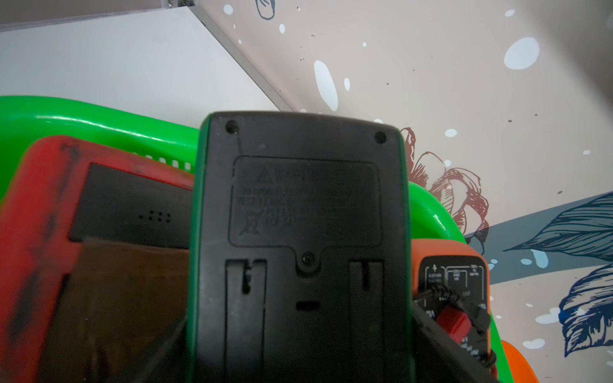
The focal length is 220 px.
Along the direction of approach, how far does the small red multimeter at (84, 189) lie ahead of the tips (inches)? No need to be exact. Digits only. 1
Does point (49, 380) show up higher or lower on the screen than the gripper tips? lower
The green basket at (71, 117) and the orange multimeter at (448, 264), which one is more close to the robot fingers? orange multimeter
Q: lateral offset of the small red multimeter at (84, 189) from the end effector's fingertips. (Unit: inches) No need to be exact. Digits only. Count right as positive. -4
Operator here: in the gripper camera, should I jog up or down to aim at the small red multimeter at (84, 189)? up
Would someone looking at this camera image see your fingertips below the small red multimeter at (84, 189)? yes
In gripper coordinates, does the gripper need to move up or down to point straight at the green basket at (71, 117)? up
